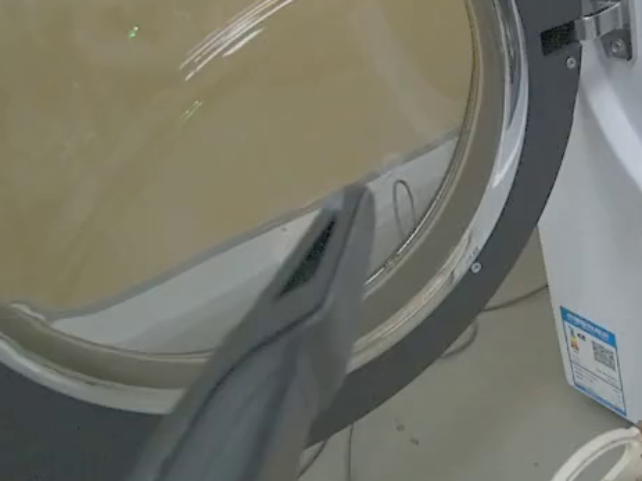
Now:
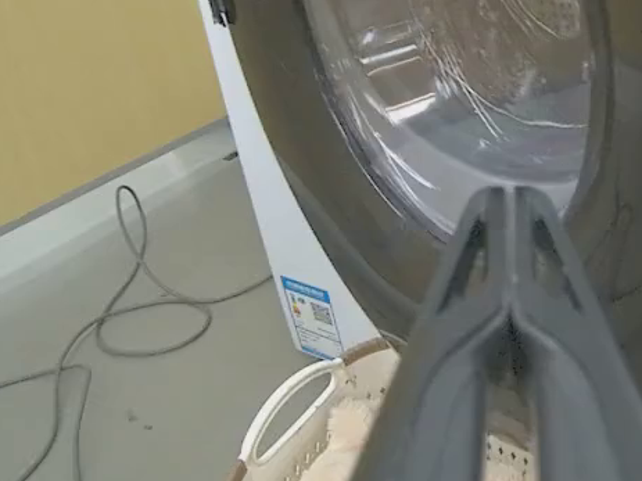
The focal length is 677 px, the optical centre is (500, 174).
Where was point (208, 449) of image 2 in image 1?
[480, 476]
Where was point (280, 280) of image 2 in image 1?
[559, 309]
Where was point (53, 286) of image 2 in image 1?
hidden
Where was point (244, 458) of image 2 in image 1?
out of view
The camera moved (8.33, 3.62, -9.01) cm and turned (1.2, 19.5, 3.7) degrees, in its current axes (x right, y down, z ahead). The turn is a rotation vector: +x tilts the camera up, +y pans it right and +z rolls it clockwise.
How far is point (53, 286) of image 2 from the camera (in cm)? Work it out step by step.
In image 1: hidden, so can't triangulate
Estimated depth ≈ 100.1 cm
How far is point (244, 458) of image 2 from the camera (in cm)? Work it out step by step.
In image 1: out of view, so can't triangulate
Estimated depth ≈ 51.7 cm
